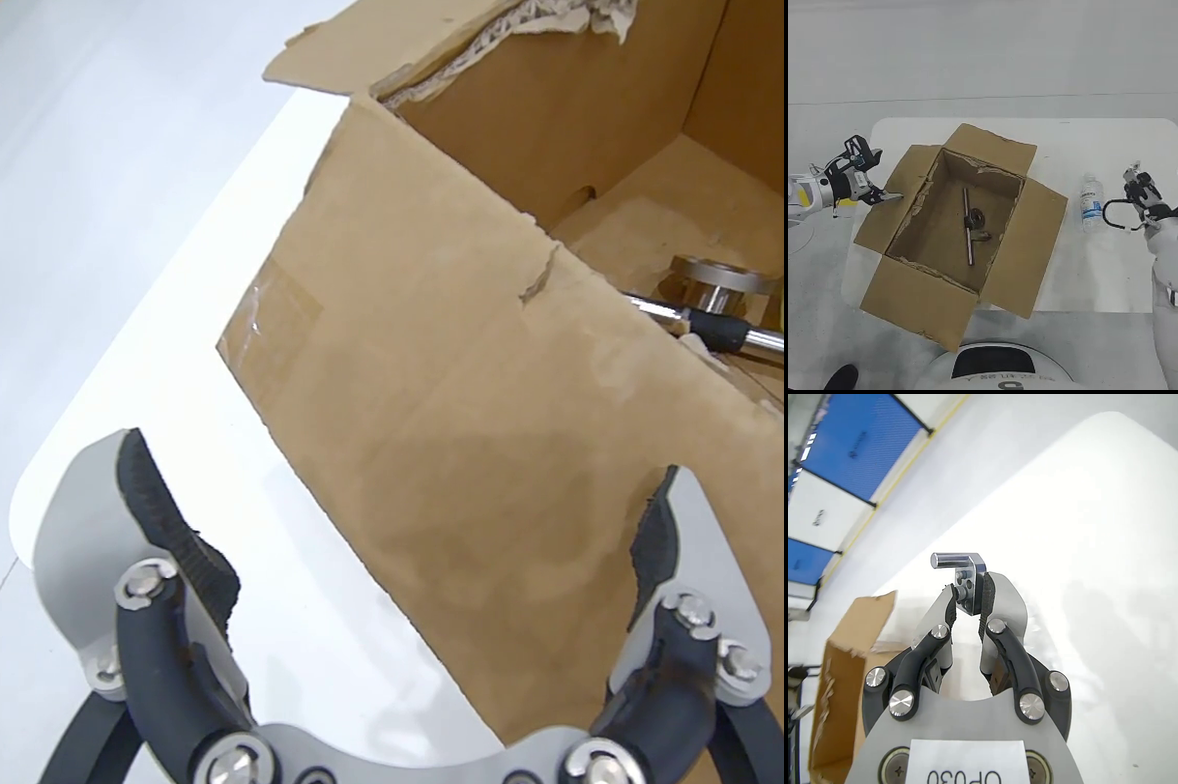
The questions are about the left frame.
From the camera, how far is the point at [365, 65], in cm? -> 20 cm
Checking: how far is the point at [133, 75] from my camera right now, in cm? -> 164 cm
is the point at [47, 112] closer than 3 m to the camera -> yes
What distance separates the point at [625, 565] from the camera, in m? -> 0.11 m
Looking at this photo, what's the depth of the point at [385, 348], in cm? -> 14 cm
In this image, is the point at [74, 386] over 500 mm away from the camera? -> yes
